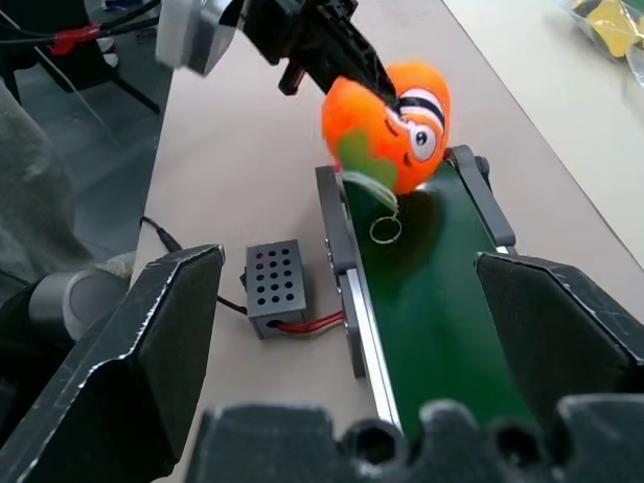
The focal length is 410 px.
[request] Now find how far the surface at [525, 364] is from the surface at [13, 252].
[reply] The estimated distance from the surface at [525, 364] to the surface at [13, 252] is 90.4 cm.
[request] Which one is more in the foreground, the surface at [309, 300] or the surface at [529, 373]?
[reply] Of the surface at [529, 373] and the surface at [309, 300], the one nearer the lens is the surface at [529, 373].
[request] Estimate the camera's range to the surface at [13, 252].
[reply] In camera coordinates, the surface at [13, 252] has a depth of 75.1 cm.
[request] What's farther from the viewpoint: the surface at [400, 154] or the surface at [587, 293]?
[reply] Of the pair the surface at [400, 154] and the surface at [587, 293], the one farther out is the surface at [400, 154].
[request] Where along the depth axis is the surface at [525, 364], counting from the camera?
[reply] The surface at [525, 364] lies at roughly 8.3 cm from the camera.
